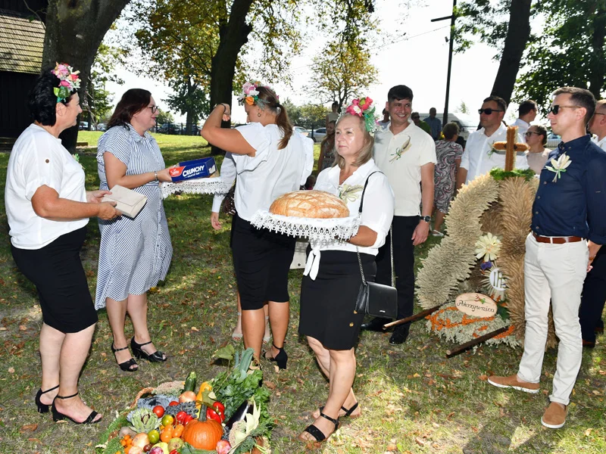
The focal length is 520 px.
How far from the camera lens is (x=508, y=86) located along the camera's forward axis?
1158cm

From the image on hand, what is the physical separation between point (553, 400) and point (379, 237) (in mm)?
2092

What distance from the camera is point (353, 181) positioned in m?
3.35

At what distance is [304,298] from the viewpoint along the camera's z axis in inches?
139

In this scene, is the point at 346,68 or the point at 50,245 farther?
the point at 346,68

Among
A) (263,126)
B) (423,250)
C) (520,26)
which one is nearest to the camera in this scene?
(263,126)

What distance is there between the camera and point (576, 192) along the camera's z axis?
3.71 meters

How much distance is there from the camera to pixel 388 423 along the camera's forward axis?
393 cm

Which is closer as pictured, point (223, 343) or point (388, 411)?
point (388, 411)

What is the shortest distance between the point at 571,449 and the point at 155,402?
287 cm

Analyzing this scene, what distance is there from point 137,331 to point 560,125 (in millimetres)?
3855

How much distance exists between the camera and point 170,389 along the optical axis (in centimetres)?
320

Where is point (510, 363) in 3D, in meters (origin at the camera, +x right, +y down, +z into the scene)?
(1.99, 1.31, 5.01)

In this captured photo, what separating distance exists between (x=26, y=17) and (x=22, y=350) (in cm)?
2345

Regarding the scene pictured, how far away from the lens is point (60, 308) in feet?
11.1

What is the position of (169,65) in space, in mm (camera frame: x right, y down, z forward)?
(-8080, -9774, 31578)

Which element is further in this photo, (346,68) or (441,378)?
(346,68)

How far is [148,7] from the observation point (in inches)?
962

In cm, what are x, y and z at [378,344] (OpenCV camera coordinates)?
(77, 121, 536)

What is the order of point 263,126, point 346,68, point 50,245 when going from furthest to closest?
point 346,68, point 263,126, point 50,245

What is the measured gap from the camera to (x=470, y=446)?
145 inches

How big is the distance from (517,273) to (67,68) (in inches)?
160

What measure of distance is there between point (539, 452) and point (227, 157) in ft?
10.7
